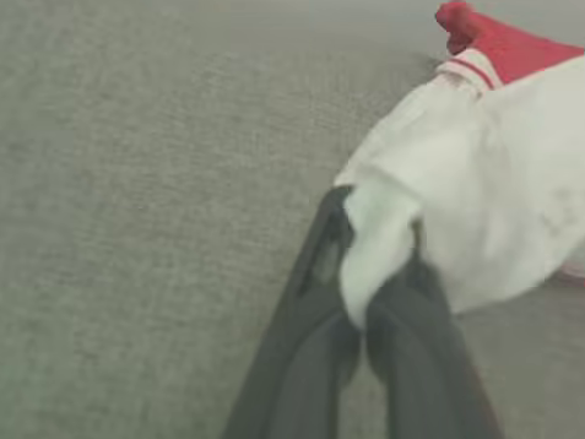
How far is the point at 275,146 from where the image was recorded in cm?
19.1

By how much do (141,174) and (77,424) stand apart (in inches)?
2.64

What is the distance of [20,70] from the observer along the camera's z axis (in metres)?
0.183

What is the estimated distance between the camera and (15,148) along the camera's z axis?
0.538 ft

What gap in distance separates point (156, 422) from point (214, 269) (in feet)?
0.128

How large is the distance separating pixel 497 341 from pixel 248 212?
0.254 feet

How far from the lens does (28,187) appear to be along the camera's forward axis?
0.157 metres

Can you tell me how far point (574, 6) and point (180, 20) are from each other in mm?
262

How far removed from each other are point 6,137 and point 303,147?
8.2 centimetres

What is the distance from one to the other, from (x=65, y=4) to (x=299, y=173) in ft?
0.338

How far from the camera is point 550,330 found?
170 mm

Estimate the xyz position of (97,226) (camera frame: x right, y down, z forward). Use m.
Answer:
(-0.047, 0.001, 0.155)

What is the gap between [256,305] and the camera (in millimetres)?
152

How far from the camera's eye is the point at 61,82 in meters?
0.184

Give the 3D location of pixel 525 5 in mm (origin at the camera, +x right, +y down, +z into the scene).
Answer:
(148, -137, 358)

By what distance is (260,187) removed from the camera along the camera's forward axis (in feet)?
0.585

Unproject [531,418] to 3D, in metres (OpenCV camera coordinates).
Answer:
(0.061, 0.051, 0.151)

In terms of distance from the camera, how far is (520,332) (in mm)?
167
